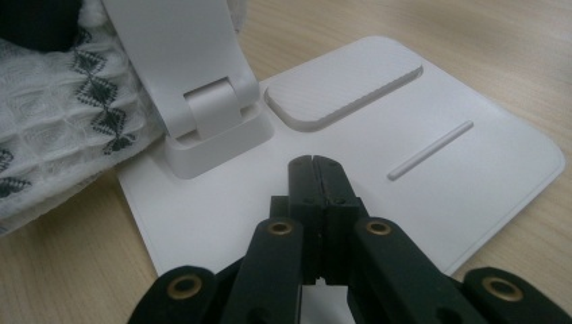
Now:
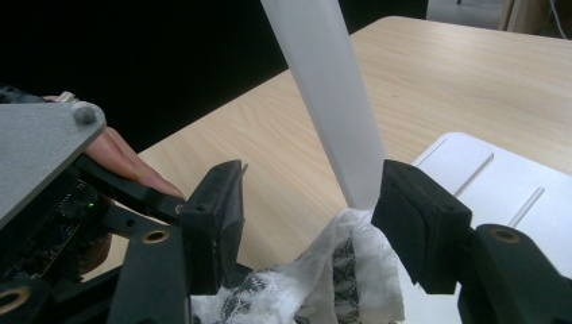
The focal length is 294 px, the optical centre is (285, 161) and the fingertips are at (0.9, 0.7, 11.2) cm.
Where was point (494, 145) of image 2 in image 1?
[423, 56]
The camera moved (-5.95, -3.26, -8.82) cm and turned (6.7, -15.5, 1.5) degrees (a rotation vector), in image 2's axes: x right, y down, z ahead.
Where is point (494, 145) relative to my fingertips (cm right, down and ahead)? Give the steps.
In image 1: (423, 56)
Lens distortion: small
With the camera's turn undone = (423, 56) rotated by (-6.7, 15.5, -1.5) degrees = (526, 73)
Shift in y = 73 − 145 = -72 px
Pixels from centre = 73 − 161 = -88 px
Depth = (focal length × move down − pixels from centre × move ahead) / shift = (294 × (-3.26) − (-88) × (-8.82)) / (-72) = (-958.44 − 776.16) / (-72) = -1734.6 / (-72) = 24.1 cm
Right of the camera ≈ 17.3 cm
Down from the camera ≈ -1.4 cm
Offset = (right, down, depth) − fingertips = (17.3, -1.4, 24.1) − (0.9, 0.7, 11.2) = (16.4, -2.1, 12.9) cm
Between the fingers? no
